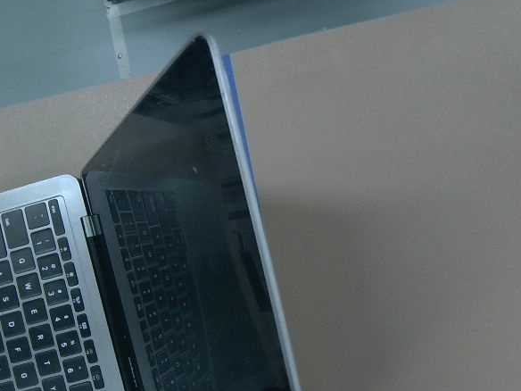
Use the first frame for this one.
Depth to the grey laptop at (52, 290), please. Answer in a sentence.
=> The distance from the camera to the grey laptop at (52, 290) is 291 millimetres.
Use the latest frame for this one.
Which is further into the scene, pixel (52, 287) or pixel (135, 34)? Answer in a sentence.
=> Of pixel (52, 287) and pixel (135, 34), the more remote from the camera is pixel (135, 34).
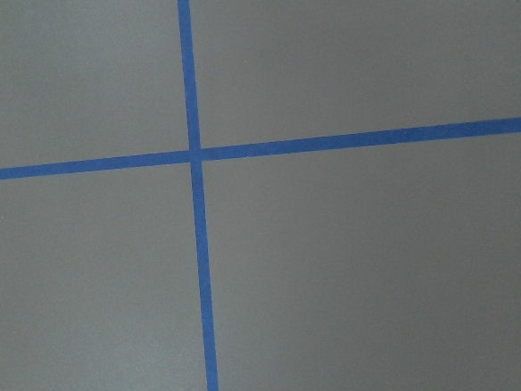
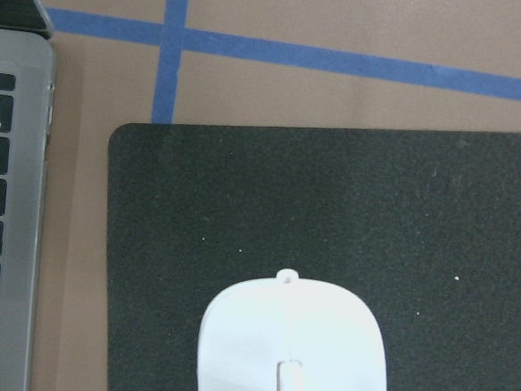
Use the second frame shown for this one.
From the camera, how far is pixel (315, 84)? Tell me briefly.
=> The camera sees pixel (315, 84) at a depth of 313 millimetres.
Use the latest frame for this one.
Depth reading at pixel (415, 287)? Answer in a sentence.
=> From where the picture was taken, pixel (415, 287) is about 197 millimetres away.
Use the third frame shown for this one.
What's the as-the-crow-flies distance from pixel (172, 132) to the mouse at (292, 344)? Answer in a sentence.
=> The distance from pixel (172, 132) to the mouse at (292, 344) is 110 millimetres.
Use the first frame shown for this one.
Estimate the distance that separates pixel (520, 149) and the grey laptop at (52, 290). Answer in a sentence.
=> Measured in 3D, the distance from pixel (520, 149) to the grey laptop at (52, 290) is 342 millimetres.
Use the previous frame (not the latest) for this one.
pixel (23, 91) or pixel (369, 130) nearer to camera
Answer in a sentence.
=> When pixel (23, 91) and pixel (369, 130) are compared by distance to the camera, the closer is pixel (369, 130).
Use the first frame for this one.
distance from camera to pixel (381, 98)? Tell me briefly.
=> The camera depth at pixel (381, 98) is 295 millimetres.
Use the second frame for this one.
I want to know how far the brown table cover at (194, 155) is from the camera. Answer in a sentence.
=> The z-distance from the camera to the brown table cover at (194, 155) is 337 millimetres.
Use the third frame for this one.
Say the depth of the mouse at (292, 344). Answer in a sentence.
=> The camera sees the mouse at (292, 344) at a depth of 133 millimetres.
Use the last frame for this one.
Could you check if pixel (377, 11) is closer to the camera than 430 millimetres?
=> yep
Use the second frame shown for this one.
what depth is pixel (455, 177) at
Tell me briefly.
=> Pixel (455, 177) has a depth from the camera of 294 millimetres.
